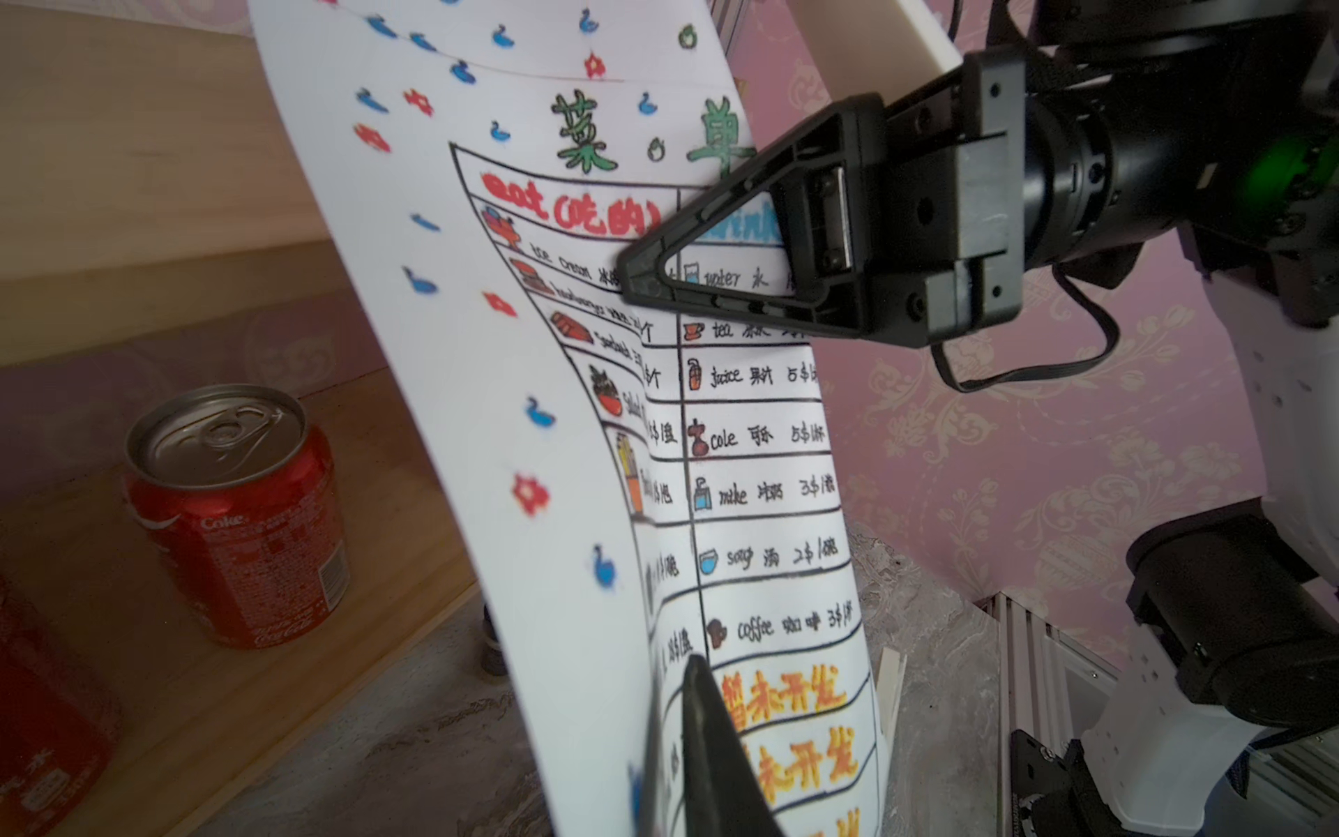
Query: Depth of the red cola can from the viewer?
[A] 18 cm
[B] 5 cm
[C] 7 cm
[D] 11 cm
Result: [A]
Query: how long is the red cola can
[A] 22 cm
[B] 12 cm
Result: [B]
